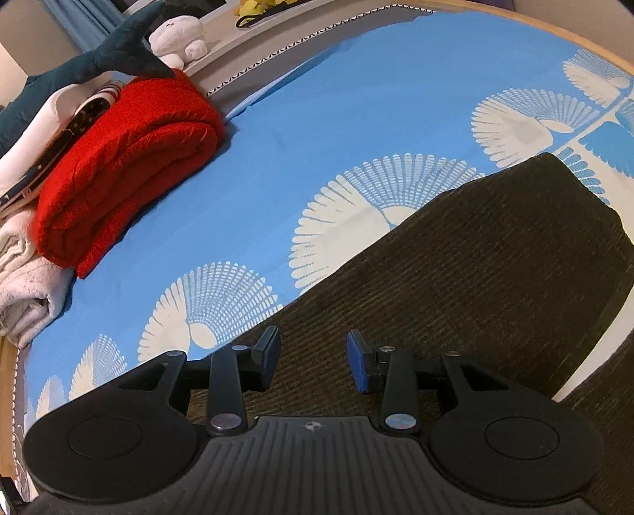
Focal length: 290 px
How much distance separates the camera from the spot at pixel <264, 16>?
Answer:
approximately 837 millimeters
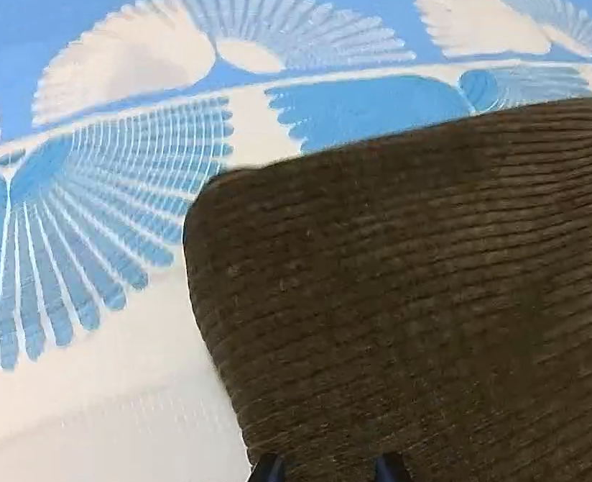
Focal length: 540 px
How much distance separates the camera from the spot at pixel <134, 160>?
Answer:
approximately 301 millimeters
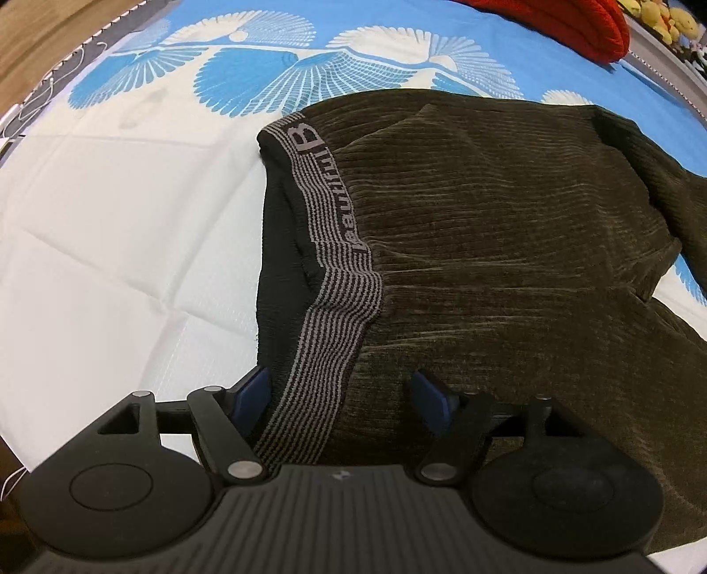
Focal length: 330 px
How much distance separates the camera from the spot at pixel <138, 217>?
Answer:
approximately 213 millimeters
